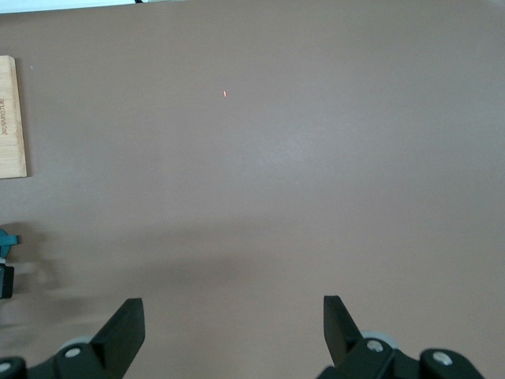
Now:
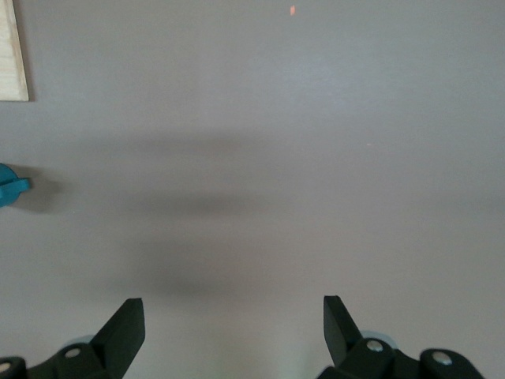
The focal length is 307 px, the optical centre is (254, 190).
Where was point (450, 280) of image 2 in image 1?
[386, 290]
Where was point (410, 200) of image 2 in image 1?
[338, 223]
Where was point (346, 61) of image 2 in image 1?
[269, 124]
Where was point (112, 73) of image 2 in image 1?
[93, 149]
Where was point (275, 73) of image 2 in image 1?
[217, 137]
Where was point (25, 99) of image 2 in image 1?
[24, 175]
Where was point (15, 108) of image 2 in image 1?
[15, 183]
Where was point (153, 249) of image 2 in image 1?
[129, 291]
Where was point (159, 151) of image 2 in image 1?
[132, 206]
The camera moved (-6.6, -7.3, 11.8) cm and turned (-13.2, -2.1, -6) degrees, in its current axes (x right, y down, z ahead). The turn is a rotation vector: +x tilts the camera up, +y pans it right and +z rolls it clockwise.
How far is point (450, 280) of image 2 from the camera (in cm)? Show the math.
Same point in image 1: (386, 290)
Lens distortion: small
Corrected for the turn = (386, 290) rotated by (13.2, 2.1, 6) degrees = (385, 230)
Disparity in x = 385 − 450 = -65 px
Pixels from centre = 385 − 254 = 131 px
Depth = (focal length × move right − pixels from centre × move ahead) / disparity = (307 × (-6.6) − 131 × 11.8) / (-65) = (-2026.2 − 1545.8) / (-65) = -3572 / (-65) = 55.0 cm
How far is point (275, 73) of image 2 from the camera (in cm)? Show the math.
Same point in image 1: (217, 137)
Lens distortion: small
Corrected for the turn = (217, 137) rotated by (13.2, 2.1, 6) degrees = (236, 57)
Disparity in x = 236 − 275 = -39 px
Pixels from centre = 236 − 254 = -18 px
Depth = (focal length × move right − pixels from centre × move ahead) / disparity = (307 × (-6.6) − (-18) × 11.8) / (-39) = (-2026.2 − (-212.4)) / (-39) = -1813.8 / (-39) = 46.5 cm
